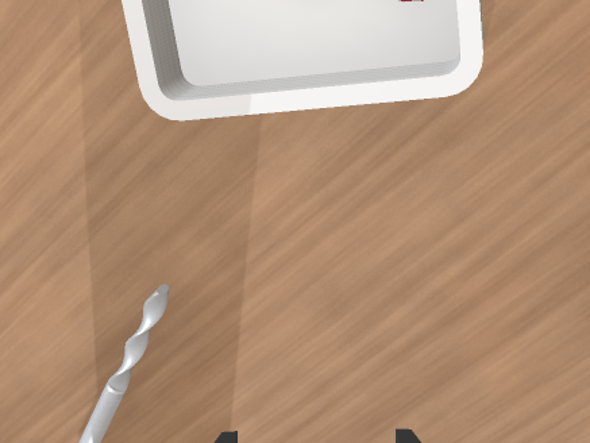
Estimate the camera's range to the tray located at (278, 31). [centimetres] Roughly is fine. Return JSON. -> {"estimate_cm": 29}
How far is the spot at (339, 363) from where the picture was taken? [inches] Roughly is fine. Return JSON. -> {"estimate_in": 13}
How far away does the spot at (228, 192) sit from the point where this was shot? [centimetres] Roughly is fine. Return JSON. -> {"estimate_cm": 32}
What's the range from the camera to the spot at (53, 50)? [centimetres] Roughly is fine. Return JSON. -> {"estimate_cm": 31}
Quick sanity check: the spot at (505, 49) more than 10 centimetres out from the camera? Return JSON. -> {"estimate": true}
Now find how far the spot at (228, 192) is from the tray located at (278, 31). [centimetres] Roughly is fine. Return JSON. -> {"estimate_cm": 6}
